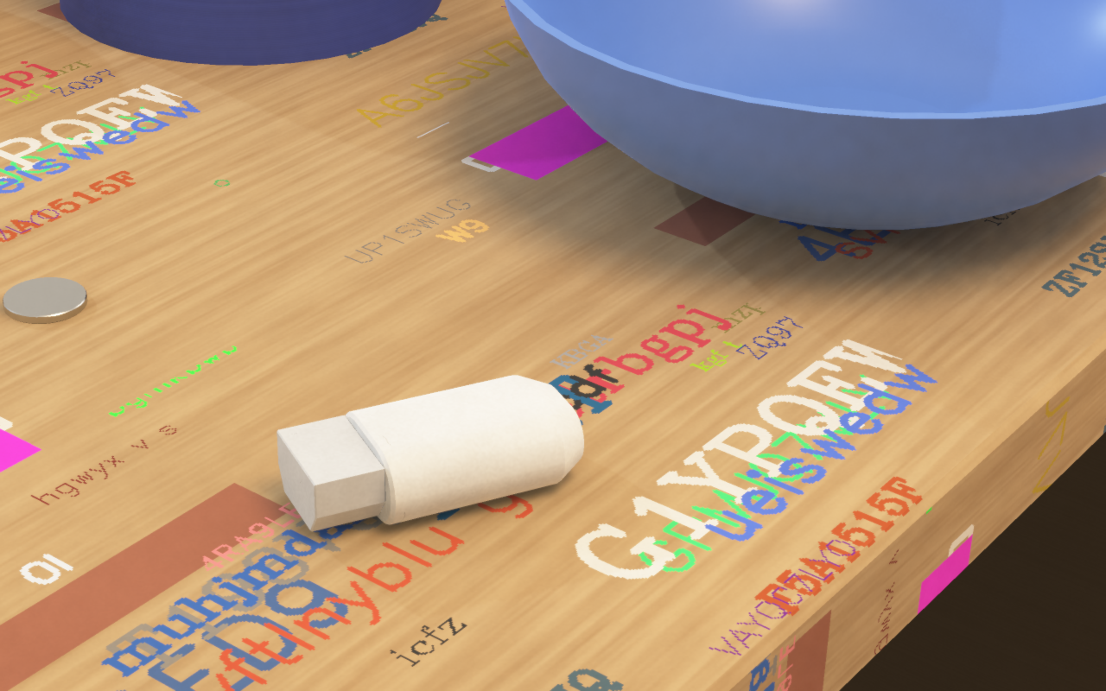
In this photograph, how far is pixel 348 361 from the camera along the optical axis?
0.46 m

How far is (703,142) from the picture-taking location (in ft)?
1.55

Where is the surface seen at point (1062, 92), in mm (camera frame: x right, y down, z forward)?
(132, -66, 562)

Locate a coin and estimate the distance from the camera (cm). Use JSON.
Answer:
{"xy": [45, 301], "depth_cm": 47.4}

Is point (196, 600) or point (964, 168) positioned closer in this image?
point (196, 600)

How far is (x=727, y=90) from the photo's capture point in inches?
22.76

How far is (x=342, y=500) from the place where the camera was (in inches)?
15.61

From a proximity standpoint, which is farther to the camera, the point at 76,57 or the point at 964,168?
the point at 76,57

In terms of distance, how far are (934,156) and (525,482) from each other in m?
0.12

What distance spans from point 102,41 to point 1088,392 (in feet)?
0.96

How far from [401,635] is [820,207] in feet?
0.52

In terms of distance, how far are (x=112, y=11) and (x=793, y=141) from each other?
227 millimetres

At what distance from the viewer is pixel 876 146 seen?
45.8cm

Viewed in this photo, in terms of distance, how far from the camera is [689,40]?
58.8 centimetres

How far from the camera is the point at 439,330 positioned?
0.47 metres

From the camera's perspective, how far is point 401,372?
0.46m

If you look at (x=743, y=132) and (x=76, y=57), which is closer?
(x=743, y=132)

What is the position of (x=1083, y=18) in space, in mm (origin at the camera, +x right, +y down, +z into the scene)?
(140, -86, 572)
